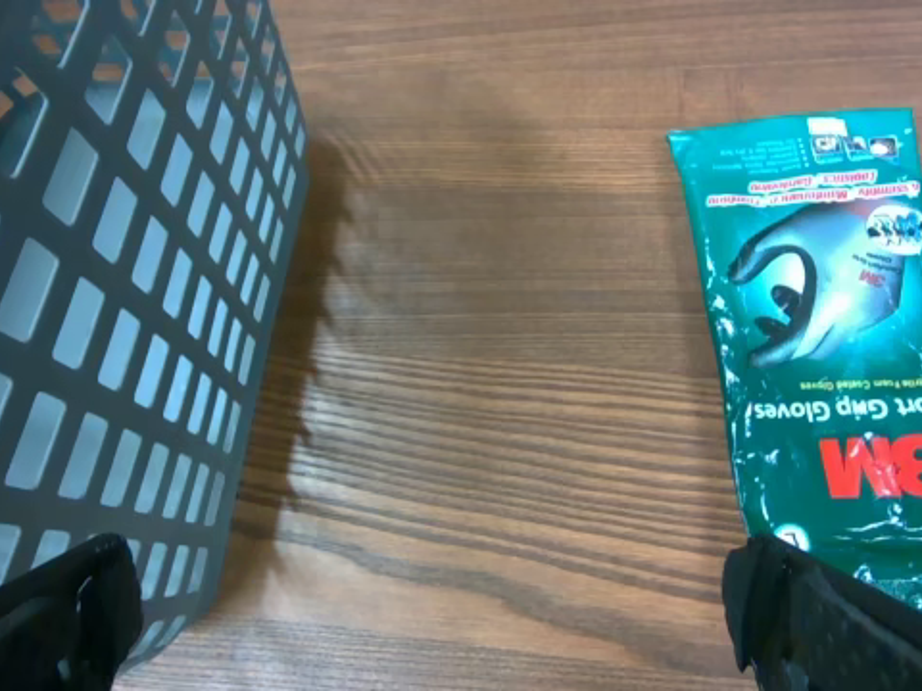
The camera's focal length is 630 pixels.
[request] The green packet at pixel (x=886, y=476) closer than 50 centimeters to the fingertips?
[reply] yes
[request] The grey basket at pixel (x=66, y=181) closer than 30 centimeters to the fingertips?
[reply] yes
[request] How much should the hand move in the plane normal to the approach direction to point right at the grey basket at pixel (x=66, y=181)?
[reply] left by 10.8 centimeters, up by 3.7 centimeters
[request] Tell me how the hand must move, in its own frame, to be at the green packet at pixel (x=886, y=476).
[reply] right by 21.7 centimeters, down by 11.7 centimeters, forward by 17.2 centimeters
